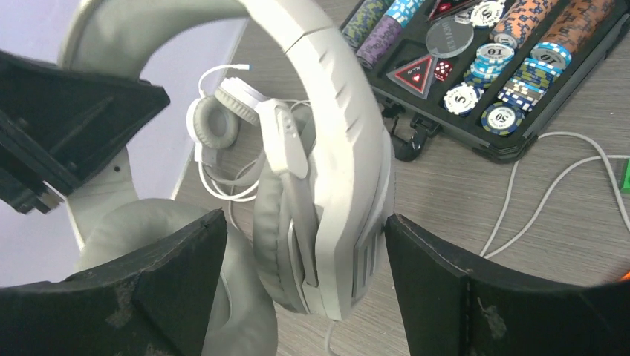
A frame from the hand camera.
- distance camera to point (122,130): 19 cm.
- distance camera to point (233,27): 83 cm.
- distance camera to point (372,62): 46 cm.
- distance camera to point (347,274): 13 cm.
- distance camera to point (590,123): 35 cm.
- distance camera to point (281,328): 47 cm.
